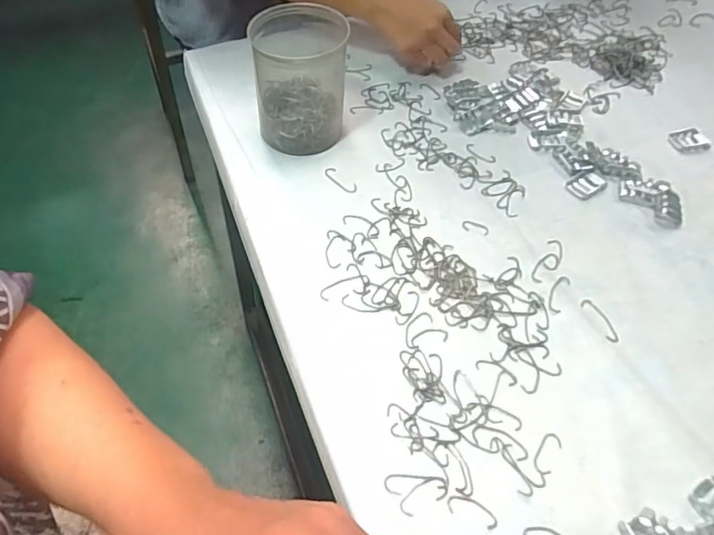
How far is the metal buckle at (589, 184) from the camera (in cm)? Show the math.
Edges: (565, 187), (607, 187)
True span ≈ 4.3 cm
Span in pixels = 607 - 565 = 42 px
Focal length ≈ 530 px
Distance = focal length * true span / span in pixels = 530 * 4.3 / 42 = 54.3 cm
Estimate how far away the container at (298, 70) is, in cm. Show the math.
Edges: (298, 3), (298, 156)
True span ≈ 17.0 cm
Span in pixels = 156 - 3 = 153 px
Distance = focal length * true span / span in pixels = 530 * 17.0 / 153 = 58.9 cm
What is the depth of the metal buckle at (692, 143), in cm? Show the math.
Edges: (669, 143), (709, 139)
True span ≈ 4.4 cm
Span in pixels = sqrt((709 - 669)^2 + (143 - 139)^2) = 40 px
Distance = focal length * true span / span in pixels = 530 * 4.4 / 40 = 58.3 cm
